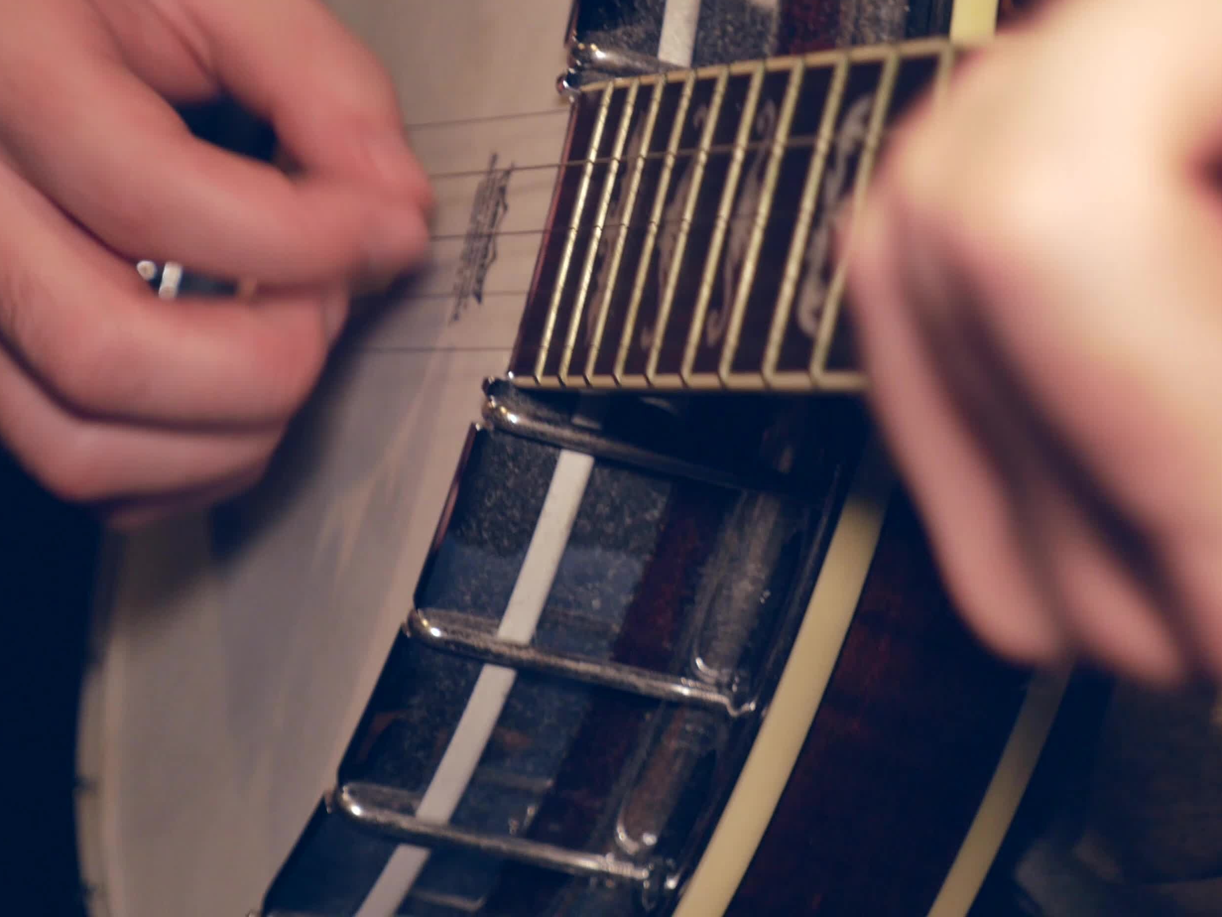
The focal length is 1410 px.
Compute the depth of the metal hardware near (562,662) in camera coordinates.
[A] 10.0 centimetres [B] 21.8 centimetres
[B]

